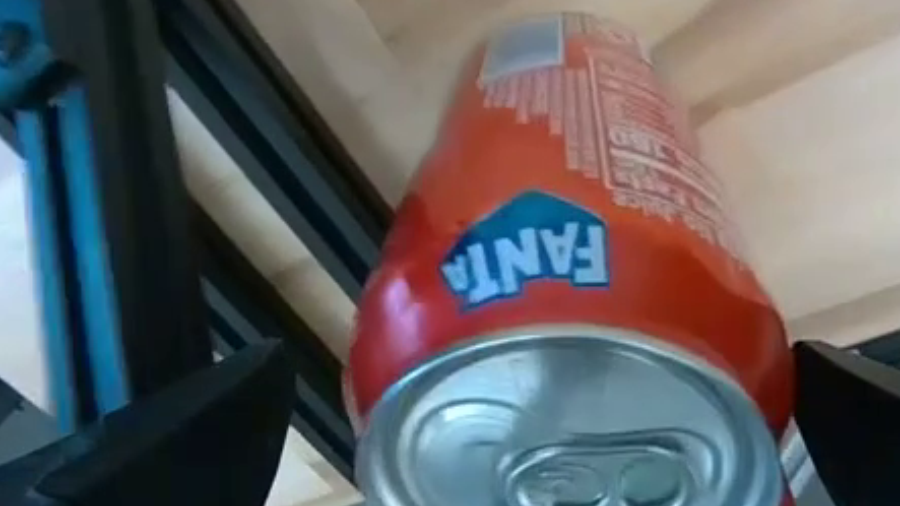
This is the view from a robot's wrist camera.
Q: To stop the black frame rail at (135, 185) from being pushed sideways into the red Fanta can at (571, 348), which side of the black frame rail at (135, 185) should a stopper go on, left or right, as the camera sees it?
A: Right.
Q: If a tool sweeps the black frame rail at (135, 185) rightward in the camera image, does the black frame rail at (135, 185) get closer to the red Fanta can at (571, 348)?
A: Yes.
